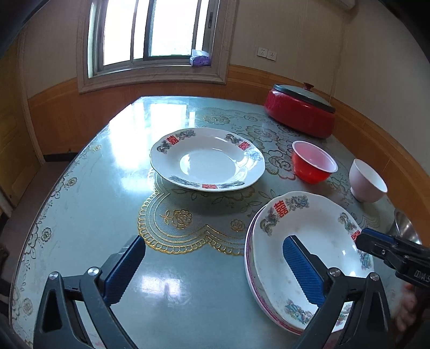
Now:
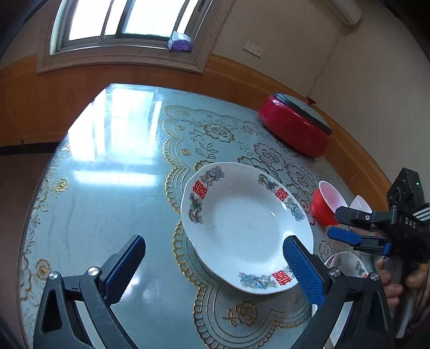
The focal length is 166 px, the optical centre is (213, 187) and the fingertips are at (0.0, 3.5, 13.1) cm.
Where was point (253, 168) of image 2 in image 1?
[223, 131]
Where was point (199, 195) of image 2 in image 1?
[171, 142]
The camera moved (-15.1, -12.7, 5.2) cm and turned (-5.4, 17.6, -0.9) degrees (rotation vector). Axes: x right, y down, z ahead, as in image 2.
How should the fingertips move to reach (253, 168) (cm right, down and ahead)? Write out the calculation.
Match in image 1: (223, 131)
Lens distortion: small
Corrected for the turn = (223, 131) rotated by (5.4, -17.6, 0.9) degrees = (172, 111)
Parallax in x = 172 − 253 = -81 px
Pixels from centre = 172 − 213 = -41 px
Depth = (focal length × move right − pixels from centre × move ahead) / parallax = (166 × (-15.1) − (-41) × 5.2) / (-81) = (-2506.6 − (-213.2)) / (-81) = -2293.4 / (-81) = 28.3 cm
Right of the camera ≈ 7.0 cm
Down from the camera ≈ -3.4 cm
From the fingertips = (right, down, depth) − fingertips = (7.0, -3.4, 28.3) − (0.0, 3.5, 13.1) = (7.0, -6.9, 15.2) cm
Is that point where the fingertips would close? no
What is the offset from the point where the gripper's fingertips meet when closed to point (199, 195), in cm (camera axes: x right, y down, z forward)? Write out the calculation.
Match in image 1: (171, 142)
Lens distortion: small
Corrected for the turn = (171, 142) rotated by (5.4, -17.6, 0.9) degrees = (108, 116)
Parallax in x = 108 − 199 = -91 px
Pixels from centre = 108 − 213 = -105 px
Depth = (focal length × move right − pixels from centre × move ahead) / parallax = (166 × (-15.1) − (-105) × 5.2) / (-91) = (-2506.6 − (-546)) / (-91) = -1960.6 / (-91) = 21.5 cm
Right of the camera ≈ -1.9 cm
Down from the camera ≈ 0.9 cm
From the fingertips = (right, down, depth) − fingertips = (-1.9, 0.9, 21.5) − (0.0, 3.5, 13.1) = (-1.9, -2.6, 8.4) cm
Is that point where the fingertips would close? no
